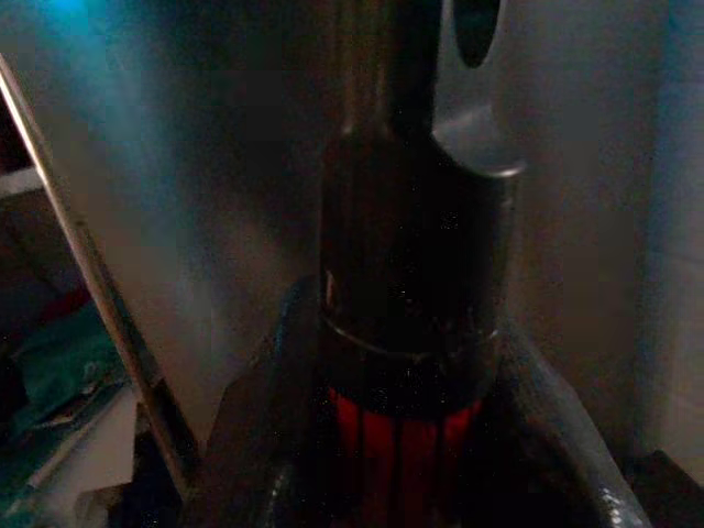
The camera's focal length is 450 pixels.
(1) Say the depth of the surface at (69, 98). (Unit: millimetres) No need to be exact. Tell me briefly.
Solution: Roughly 262 millimeters.
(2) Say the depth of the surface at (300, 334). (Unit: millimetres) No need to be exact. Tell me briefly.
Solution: Roughly 69 millimeters.
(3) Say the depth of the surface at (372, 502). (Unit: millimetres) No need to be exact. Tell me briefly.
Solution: Roughly 63 millimeters.
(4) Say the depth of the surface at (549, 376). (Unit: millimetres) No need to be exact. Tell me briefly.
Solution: Roughly 62 millimeters.
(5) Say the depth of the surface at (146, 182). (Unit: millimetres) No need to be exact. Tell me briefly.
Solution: Roughly 294 millimeters.
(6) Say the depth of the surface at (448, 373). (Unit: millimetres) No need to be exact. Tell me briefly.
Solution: Roughly 55 millimeters.
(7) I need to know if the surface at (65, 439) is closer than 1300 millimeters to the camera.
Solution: yes
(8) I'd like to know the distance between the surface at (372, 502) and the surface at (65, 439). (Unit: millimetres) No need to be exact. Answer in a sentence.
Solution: They're about 659 millimeters apart.
